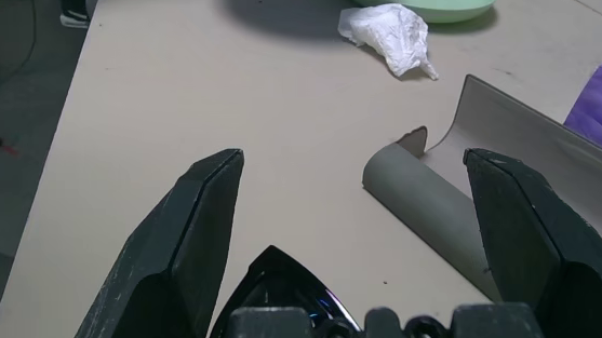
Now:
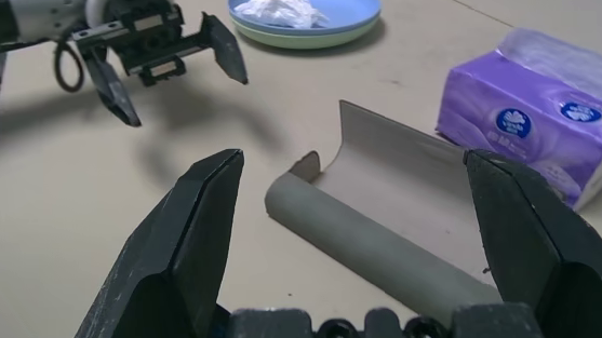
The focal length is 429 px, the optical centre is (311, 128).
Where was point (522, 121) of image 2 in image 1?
out of view
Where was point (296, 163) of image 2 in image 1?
[405, 135]
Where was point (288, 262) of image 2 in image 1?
[383, 243]
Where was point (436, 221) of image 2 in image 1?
hidden
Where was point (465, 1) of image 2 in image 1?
[589, 4]
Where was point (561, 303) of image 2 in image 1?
on the gripper
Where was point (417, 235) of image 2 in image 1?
hidden
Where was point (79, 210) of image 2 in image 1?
[162, 137]
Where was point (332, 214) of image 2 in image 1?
[445, 199]
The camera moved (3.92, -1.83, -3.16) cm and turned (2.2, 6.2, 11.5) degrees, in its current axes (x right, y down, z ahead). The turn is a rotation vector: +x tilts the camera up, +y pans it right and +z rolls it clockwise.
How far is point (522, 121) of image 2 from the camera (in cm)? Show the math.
Match in image 1: out of view, so can't triangulate
Depth ≈ 29.4 cm
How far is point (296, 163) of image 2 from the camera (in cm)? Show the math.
Match in image 1: (405, 135)
Lens distortion: small
With the camera's turn undone = (405, 135) rotated by (-2.2, -6.2, -11.5) degrees = (359, 137)
Shift in x = 359 - 296 = 63 px
Pixels from centre = 359 - 311 = 48 px
Depth = (focal length × move right - pixels from centre × move ahead) / shift = (429 × 3.92 - 48 × (-3.16)) / 63 = (1681.68 - (-151.68)) / 63 = 1833.36 / 63 = 29.1 cm
